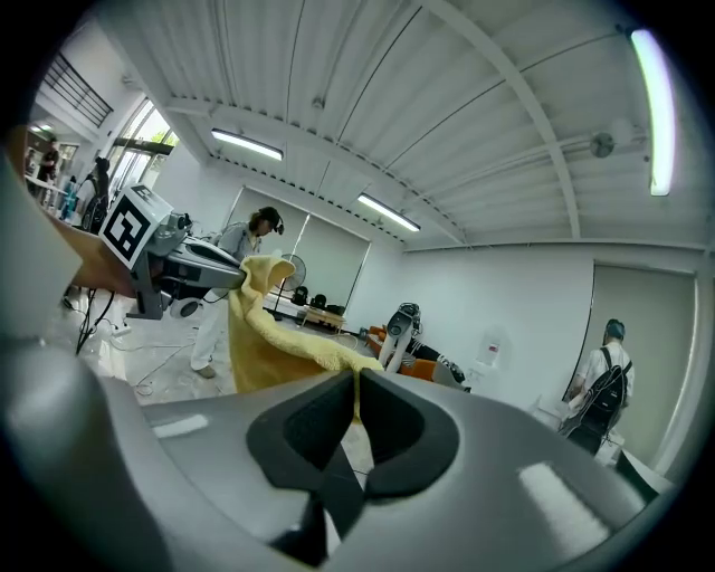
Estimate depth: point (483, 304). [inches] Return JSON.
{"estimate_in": 95.0}
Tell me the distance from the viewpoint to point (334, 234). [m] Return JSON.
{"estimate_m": 4.226}
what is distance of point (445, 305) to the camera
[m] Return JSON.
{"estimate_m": 3.101}
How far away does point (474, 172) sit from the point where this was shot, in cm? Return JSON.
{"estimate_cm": 151.0}
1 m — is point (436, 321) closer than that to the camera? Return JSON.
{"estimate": false}
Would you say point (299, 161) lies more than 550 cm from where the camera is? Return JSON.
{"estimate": false}
